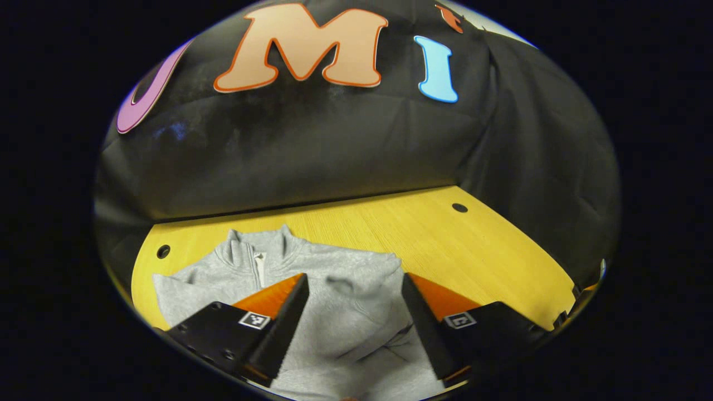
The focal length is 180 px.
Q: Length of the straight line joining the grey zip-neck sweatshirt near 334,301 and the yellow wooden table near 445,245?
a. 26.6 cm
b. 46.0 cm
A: a
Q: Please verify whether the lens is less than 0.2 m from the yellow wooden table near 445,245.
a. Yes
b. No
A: b
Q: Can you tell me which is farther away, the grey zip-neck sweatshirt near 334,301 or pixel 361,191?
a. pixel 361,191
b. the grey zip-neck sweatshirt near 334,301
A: a
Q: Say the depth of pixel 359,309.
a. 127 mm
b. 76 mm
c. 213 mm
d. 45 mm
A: c
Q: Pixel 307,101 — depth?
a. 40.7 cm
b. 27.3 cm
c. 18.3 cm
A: b
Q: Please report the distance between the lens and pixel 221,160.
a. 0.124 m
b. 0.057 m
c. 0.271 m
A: c
